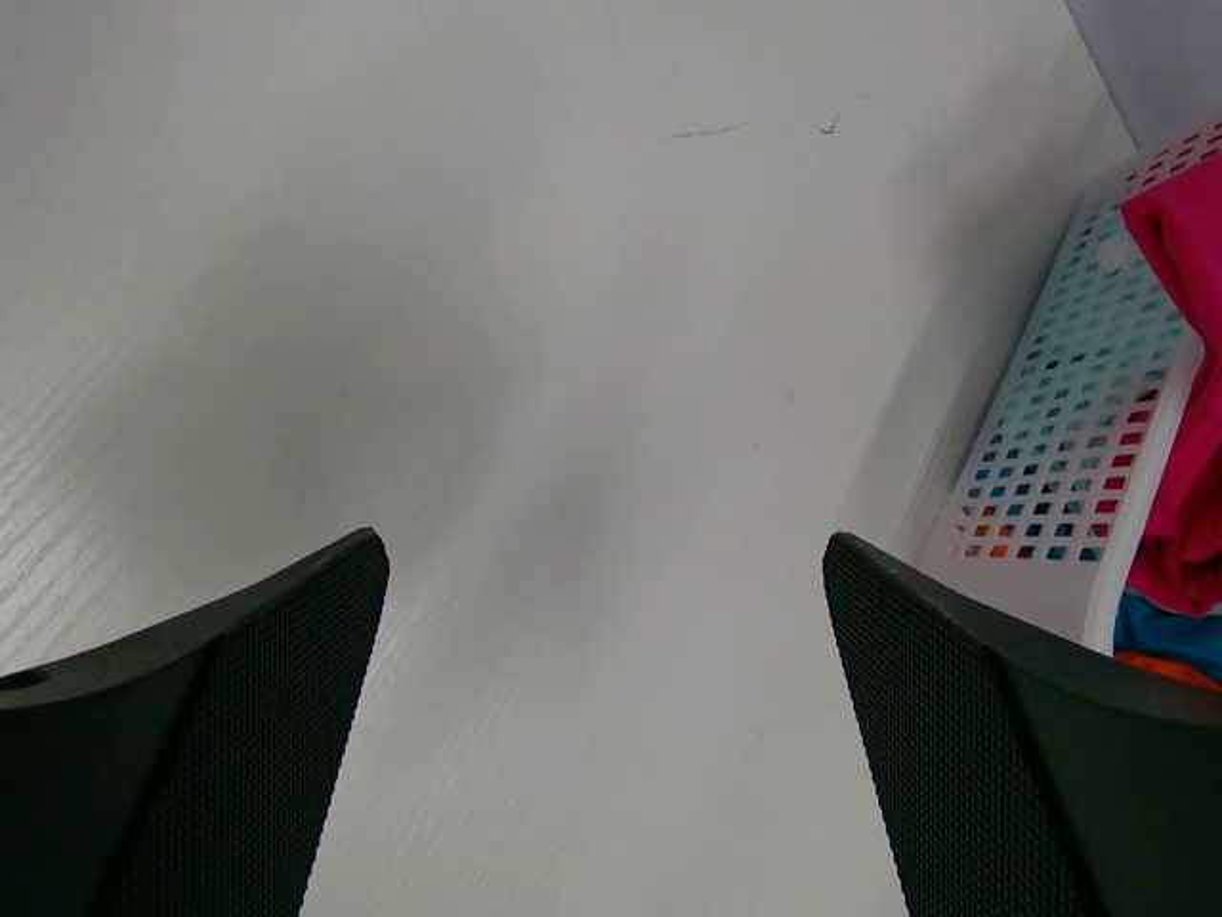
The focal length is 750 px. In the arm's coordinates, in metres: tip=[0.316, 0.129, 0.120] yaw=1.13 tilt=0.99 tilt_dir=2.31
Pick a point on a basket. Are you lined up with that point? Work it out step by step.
Basket: at (1041, 520)
Going straight down, the gripper lands at: (439, 516)
Error right in the picture ≈ 0.234 m
Error up in the picture ≈ -0.004 m
Picture right, in the arm's axes = (cos(yaw), sin(yaw)) = (cos(1.13), sin(1.13)) = (0.427, 0.904)
Picture up, in the arm's axes = (-sin(yaw), cos(yaw)) = (-0.904, 0.427)
Move = error right × picture right + error up × picture up = 0.234 × (0.427, 0.904) + (-0.004) × (-0.904, 0.427) = (0.104, 0.210) m
Goal = tip + move = (0.316, 0.129) + (0.104, 0.210) = (0.420, 0.339) m
Distance to move = √(0.104² + 0.210²) = 0.234 m
Lined up (within 0.02 m)? 0.234 ≥ 0.02, so no
